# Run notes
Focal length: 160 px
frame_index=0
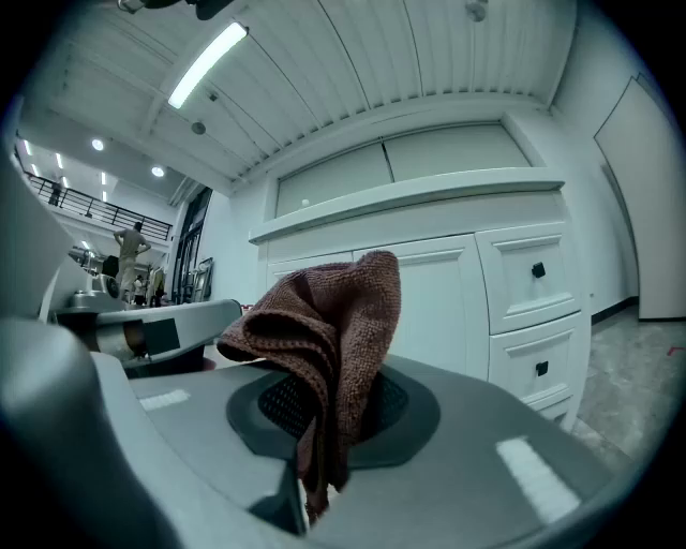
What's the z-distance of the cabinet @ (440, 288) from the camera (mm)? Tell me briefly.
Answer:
Somewhere near 323 millimetres.
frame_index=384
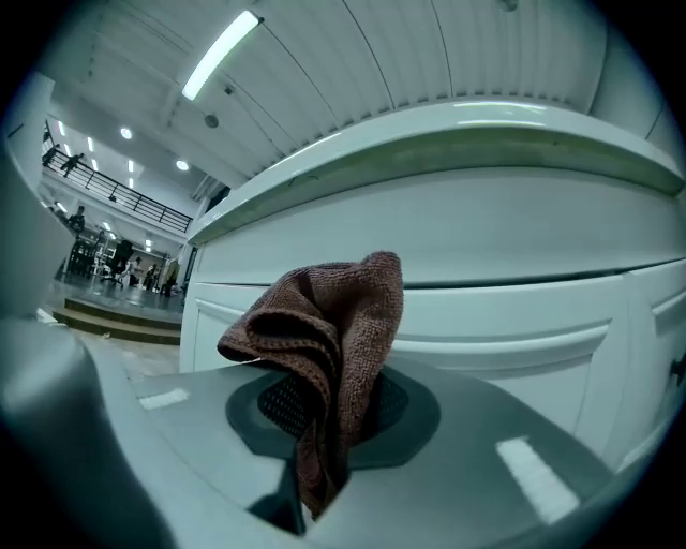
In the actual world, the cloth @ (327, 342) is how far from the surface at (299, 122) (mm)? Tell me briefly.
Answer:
Straight line: 2636 millimetres.
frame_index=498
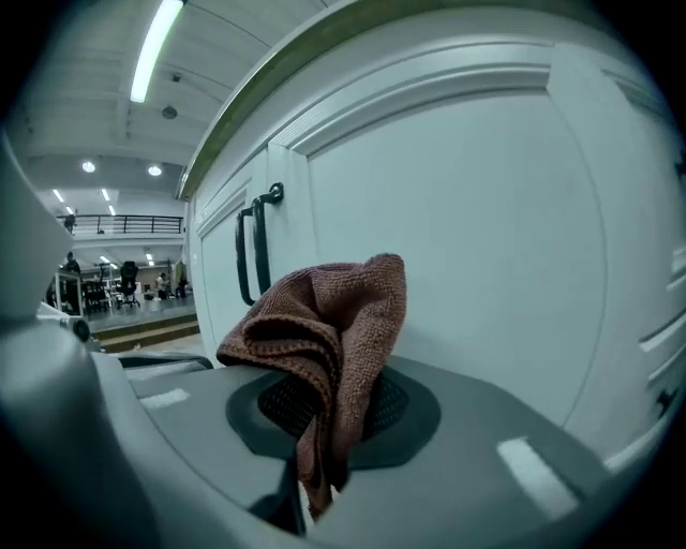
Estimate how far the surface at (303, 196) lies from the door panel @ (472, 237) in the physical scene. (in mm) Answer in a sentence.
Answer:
It's about 117 millimetres.
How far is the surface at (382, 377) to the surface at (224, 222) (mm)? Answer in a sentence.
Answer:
They're about 270 millimetres apart.
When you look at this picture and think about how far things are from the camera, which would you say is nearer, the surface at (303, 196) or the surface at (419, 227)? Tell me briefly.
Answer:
Going with the surface at (419, 227).
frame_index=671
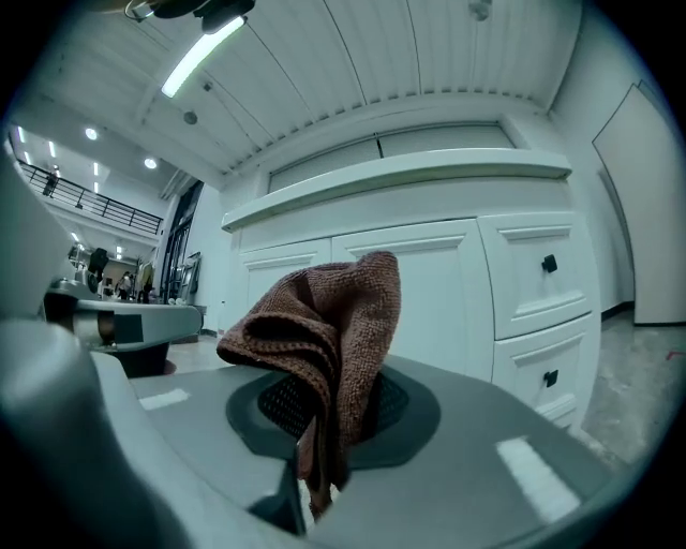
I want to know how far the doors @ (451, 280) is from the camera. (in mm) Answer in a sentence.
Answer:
It's 251 millimetres away.
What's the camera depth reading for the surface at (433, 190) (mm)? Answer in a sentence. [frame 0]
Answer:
It's about 323 millimetres away.
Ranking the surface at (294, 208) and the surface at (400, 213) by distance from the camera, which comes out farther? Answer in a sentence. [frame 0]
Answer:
I think the surface at (294, 208).
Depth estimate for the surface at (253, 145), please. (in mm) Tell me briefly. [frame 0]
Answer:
Close to 2016 millimetres.
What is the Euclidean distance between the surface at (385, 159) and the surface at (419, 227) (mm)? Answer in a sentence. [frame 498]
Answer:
My estimate is 49 millimetres.
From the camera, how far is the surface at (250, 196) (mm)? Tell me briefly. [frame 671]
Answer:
Looks like 2188 millimetres.
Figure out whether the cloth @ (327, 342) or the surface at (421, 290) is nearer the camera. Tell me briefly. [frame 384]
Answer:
The cloth @ (327, 342).
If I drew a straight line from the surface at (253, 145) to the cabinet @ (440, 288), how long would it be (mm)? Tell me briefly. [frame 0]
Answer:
Approximately 3103 millimetres.
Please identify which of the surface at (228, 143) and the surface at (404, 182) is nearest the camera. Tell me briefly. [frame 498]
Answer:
Looks like the surface at (404, 182).
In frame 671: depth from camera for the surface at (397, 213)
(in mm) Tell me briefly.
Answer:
Looks like 301 millimetres.
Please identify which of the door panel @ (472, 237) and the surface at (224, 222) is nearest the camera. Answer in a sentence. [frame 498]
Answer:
The door panel @ (472, 237) is nearer the lens.
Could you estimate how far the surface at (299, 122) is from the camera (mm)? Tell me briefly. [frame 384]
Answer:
1693 millimetres.
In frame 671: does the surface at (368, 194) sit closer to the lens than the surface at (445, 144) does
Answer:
yes
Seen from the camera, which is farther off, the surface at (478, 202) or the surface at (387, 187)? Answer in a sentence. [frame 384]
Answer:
The surface at (387, 187), it's more distant.
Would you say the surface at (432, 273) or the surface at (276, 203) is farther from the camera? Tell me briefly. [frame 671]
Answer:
The surface at (276, 203).
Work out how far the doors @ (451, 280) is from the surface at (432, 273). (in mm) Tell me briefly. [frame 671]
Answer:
Straight line: 36 millimetres.
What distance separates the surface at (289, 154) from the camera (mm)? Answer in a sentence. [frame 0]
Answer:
I'd say 2092 millimetres.
